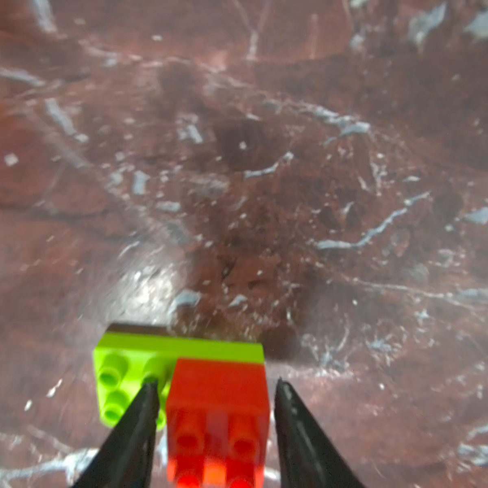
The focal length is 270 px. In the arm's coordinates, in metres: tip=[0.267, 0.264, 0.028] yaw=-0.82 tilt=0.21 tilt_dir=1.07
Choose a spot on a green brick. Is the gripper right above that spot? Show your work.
Green brick: pixel (122, 371)
Where the gripper would land: (216, 395)
Offset right in the image ≈ -0.034 m
Offset up in the image ≈ 0.003 m
Image right, in the arm's axes = (cos(yaw), sin(yaw)) = (cos(-0.82), sin(-0.82)) = (0.682, -0.731)
Image up, in the arm's axes = (-sin(yaw), cos(yaw)) = (0.731, 0.682)
Move = offset right × image right + offset up × image up = -0.034 × (0.682, -0.731) + 0.003 × (0.731, 0.682) = (-0.021, 0.027) m
Target = tip + move = (0.267, 0.264) + (-0.021, 0.027) = (0.246, 0.291) m
Length of the move = √((-0.021)² + 0.027²) = 0.034 m
Lined up (within 0.02 m)? 0.034 ≥ 0.02, so no
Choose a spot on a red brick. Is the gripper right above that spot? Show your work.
Red brick: pixel (217, 406)
Where the gripper would land: (216, 395)
Offset right in the image ≈ 0.002 m
Offset up in the image ≈ 0.008 m, ignoring height (the point only appears below the landing spot because of the viewpoint)
Image right, in the arm's axes = (cos(yaw), sin(yaw)) = (cos(-0.82), sin(-0.82)) = (0.682, -0.731)
Image up, in the arm's axes = (-sin(yaw), cos(yaw)) = (0.731, 0.682)
Move = offset right × image right + offset up × image up = 0.002 × (0.682, -0.731) + 0.008 × (0.731, 0.682) = (0.007, 0.004) m
Target = tip + move = (0.267, 0.264) + (0.007, 0.004) = (0.274, 0.268) m
Length of the move = √(0.007² + 0.004²) = 0.008 m
Lined up (within 0.02 m)? 0.008 < 0.02, so yes
